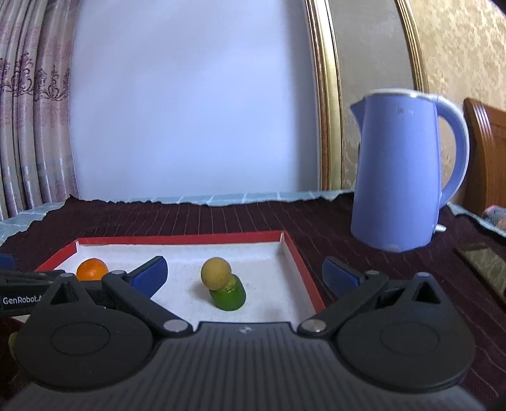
In this photo, which edge of the green fruit at (229, 298) faces toward the smooth blue kettle: right or left? right
If you sort the green fruit at (229, 298) and the smooth blue kettle by x ascending, which is at index 0, the smooth blue kettle or the green fruit at (229, 298)? the green fruit
With y measured downward from the top of the image, whose center has the higher y number, the green fruit at (229, 298) or the smooth blue kettle? the green fruit
